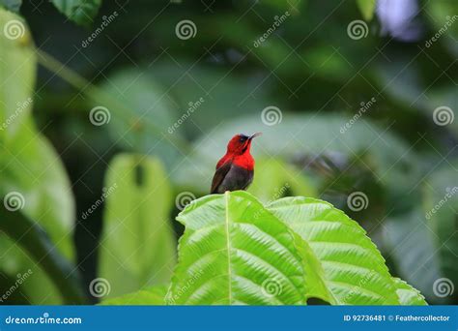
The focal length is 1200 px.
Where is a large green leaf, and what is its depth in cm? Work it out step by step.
Pixel: (242, 255)
Edges: (180, 240), (332, 298)
Size in the image = sqrt((332 - 180)^2 + (298 - 240)^2) = 163 px
Physical size: about 13.4 cm
Depth = focal length * physical size / size in the image = 1200 * 13.4 / 163 = 98.7 cm
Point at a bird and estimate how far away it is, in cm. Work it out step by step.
Pixel: (235, 165)
Edges: (222, 193), (248, 135)
Size in the image = sqrt((248 - 222)^2 + (193 - 135)^2) = 64 px
Physical size: about 6.9 cm
Depth = focal length * physical size / size in the image = 1200 * 6.9 / 64 = 129.4 cm
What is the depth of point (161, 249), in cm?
132.9
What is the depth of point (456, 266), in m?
1.655
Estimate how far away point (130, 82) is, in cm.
164.2
